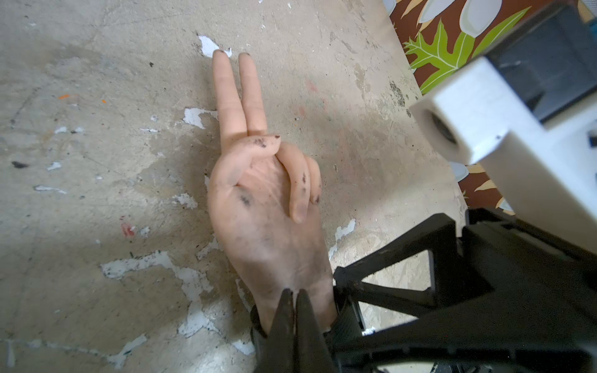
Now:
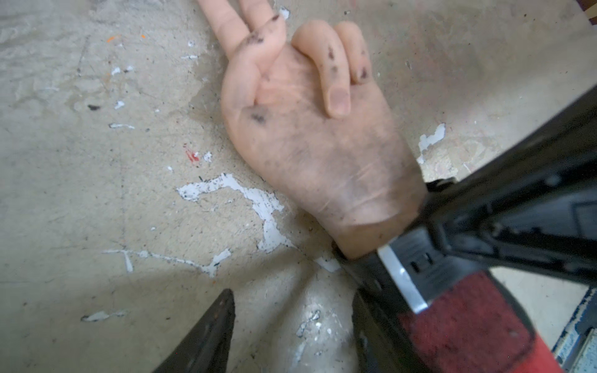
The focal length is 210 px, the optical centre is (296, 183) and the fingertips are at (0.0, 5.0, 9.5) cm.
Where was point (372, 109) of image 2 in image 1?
[314, 223]
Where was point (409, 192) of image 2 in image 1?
[324, 292]
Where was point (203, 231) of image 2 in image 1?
[120, 314]
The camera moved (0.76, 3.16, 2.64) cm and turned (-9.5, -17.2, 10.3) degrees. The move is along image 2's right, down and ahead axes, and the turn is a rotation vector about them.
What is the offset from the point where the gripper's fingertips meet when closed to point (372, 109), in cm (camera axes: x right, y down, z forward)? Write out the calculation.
Match in image 1: (314, 223)
Lens distortion: small, but non-square pixels can throw off triangulation
Estimated depth ~ 9.8 cm
Right of the camera ~ 3.6 cm
Down from the camera ~ -3.2 cm
From the fingertips = (right, down, depth) - fingertips = (3.6, -3.2, 9.8) - (0.0, 5.0, 9.5) = (3.6, -8.2, 0.3) cm
Between the fingers? no
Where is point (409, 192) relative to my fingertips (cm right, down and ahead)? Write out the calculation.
Match in image 1: (324, 292)
Lens distortion: small, but non-square pixels can throw off triangulation
Estimated depth ~ 9.2 cm
Right of the camera = (x - centre x) * depth / focal length = (409 - 296) * 9.2 / 210 = 5.0 cm
Down from the camera = (y - centre y) * depth / focal length = (192 - 183) * 9.2 / 210 = 0.4 cm
From the fingertips = (right, down, depth) - fingertips = (5.0, 0.4, 9.2) - (0.0, 5.0, 9.5) = (5.0, -4.6, -0.3) cm
Between the fingers? no
